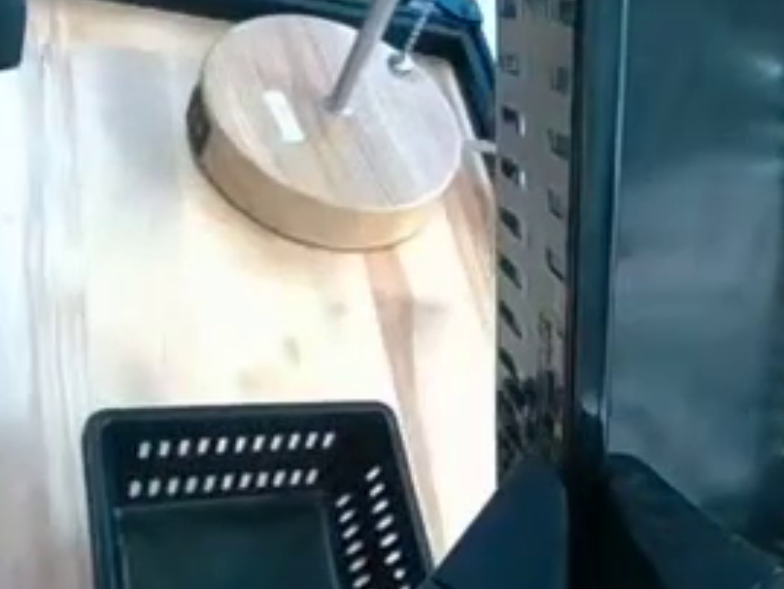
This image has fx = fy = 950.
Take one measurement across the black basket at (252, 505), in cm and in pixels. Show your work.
Actual size ~ 12.1 cm
Edge pixels: (94, 552), (426, 542)
Size in the image = sqrt((426 - 94)**2 + (552 - 542)**2) = 332 px
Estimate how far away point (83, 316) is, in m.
0.400
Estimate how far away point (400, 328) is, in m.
0.474
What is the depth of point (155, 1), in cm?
51.8
